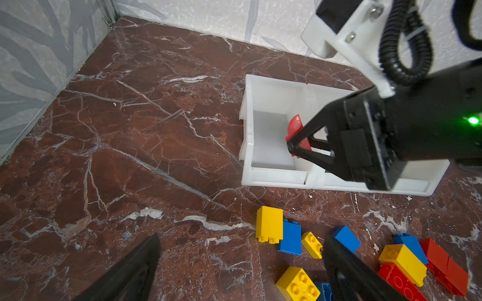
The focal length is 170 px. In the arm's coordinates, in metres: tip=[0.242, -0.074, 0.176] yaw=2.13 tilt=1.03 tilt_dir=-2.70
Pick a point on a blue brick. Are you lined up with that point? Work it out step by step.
Blue brick: pixel (288, 246)
Where the gripper would land if it went straight down: (215, 253)
Error right in the image ≈ 0.102 m
Error up in the image ≈ 0.009 m
Image right, in the arm's axes = (cos(yaw), sin(yaw)) = (cos(2.13), sin(2.13)) = (-0.531, 0.848)
Image up, in the arm's axes = (-sin(yaw), cos(yaw)) = (-0.848, -0.531)
Move = error right * image right + error up * image up = 0.102 * (-0.531, 0.848) + 0.009 * (-0.848, -0.531) = (-0.062, 0.082) m
Goal = tip + move = (0.242, -0.074) + (-0.062, 0.082) = (0.180, 0.008) m
Length of the move = sqrt((-0.062)^2 + 0.082^2) = 0.103 m
Lined up (within 0.02 m)? 0.103 >= 0.02, so no
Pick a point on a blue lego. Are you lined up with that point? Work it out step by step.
Blue lego: pixel (344, 234)
Where the gripper would land if it went straight down: (215, 253)
Error right in the image ≈ 0.199 m
Error up in the image ≈ 0.025 m
Image right, in the arm's axes = (cos(yaw), sin(yaw)) = (cos(2.13), sin(2.13)) = (-0.531, 0.848)
Image up, in the arm's axes = (-sin(yaw), cos(yaw)) = (-0.848, -0.531)
Move = error right * image right + error up * image up = 0.199 * (-0.531, 0.848) + 0.025 * (-0.848, -0.531) = (-0.127, 0.155) m
Goal = tip + move = (0.242, -0.074) + (-0.127, 0.155) = (0.115, 0.081) m
Length of the move = sqrt((-0.127)^2 + 0.155^2) = 0.200 m
Lined up (within 0.02 m)? 0.200 >= 0.02, so no
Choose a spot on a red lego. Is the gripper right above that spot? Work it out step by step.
Red lego: pixel (390, 273)
Where the gripper would land if it went straight down: (215, 253)
Error right in the image ≈ 0.254 m
Error up in the image ≈ -0.022 m
Image right, in the arm's axes = (cos(yaw), sin(yaw)) = (cos(2.13), sin(2.13)) = (-0.531, 0.848)
Image up, in the arm's axes = (-sin(yaw), cos(yaw)) = (-0.848, -0.531)
Move = error right * image right + error up * image up = 0.254 * (-0.531, 0.848) + (-0.022) * (-0.848, -0.531) = (-0.116, 0.227) m
Goal = tip + move = (0.242, -0.074) + (-0.116, 0.227) = (0.126, 0.153) m
Length of the move = sqrt((-0.116)^2 + 0.227^2) = 0.255 m
Lined up (within 0.02 m)? 0.255 >= 0.02, so no
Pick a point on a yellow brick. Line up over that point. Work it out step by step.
Yellow brick: pixel (397, 254)
Where the gripper would land if it went straight down: (215, 253)
Error right in the image ≈ 0.270 m
Error up in the image ≈ 0.000 m
Image right, in the arm's axes = (cos(yaw), sin(yaw)) = (cos(2.13), sin(2.13)) = (-0.531, 0.848)
Image up, in the arm's axes = (-sin(yaw), cos(yaw)) = (-0.848, -0.531)
Move = error right * image right + error up * image up = 0.270 * (-0.531, 0.848) + 0.000 * (-0.848, -0.531) = (-0.143, 0.229) m
Goal = tip + move = (0.242, -0.074) + (-0.143, 0.229) = (0.099, 0.155) m
Length of the move = sqrt((-0.143)^2 + 0.229^2) = 0.270 m
Lined up before the move (within 0.02 m)? 0.270 >= 0.02, so no
